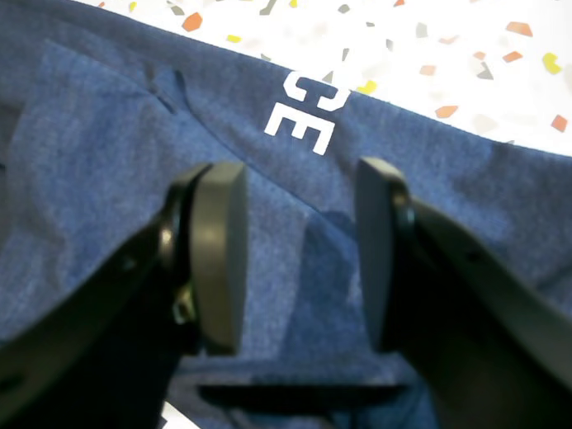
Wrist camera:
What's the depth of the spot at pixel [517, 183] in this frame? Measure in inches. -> roughly 9.1 in
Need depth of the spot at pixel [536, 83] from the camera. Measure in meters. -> roughly 0.243 m
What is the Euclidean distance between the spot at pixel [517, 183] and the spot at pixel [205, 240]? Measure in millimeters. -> roughly 198 mm
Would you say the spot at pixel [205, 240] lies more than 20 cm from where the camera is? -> no
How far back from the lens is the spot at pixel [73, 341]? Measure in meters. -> roughly 0.064 m
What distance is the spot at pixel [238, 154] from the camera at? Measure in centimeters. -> roughly 25.5 cm
